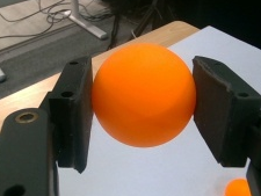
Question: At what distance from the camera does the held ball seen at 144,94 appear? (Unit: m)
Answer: 0.097 meters

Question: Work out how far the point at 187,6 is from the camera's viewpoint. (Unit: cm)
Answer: 165.2 centimeters

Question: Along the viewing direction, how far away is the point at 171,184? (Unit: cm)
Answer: 33.8 centimeters

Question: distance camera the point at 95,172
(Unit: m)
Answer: 0.346 meters

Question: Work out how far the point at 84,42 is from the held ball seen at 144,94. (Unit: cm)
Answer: 191.7 centimeters

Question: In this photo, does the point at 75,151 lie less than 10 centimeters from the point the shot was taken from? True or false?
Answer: true

